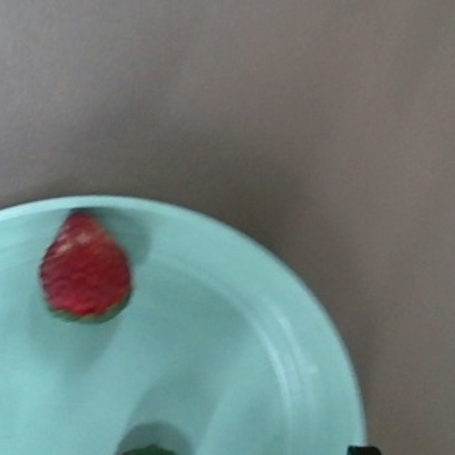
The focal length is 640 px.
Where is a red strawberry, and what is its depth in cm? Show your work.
Pixel: (86, 276)
Opposite edges: (53, 243), (119, 310)
Span in pixels = sqrt((119 - 53)^2 + (310 - 243)^2) = 94 px
Real span: about 3.0 cm
Distance = focal length * real span / span in pixels = 640 * 3.0 / 94 = 20.4 cm
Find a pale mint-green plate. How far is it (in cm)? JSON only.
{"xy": [221, 363], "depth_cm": 24.1}
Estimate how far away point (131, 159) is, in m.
0.231
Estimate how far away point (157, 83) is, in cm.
23.0
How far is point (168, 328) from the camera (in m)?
0.236
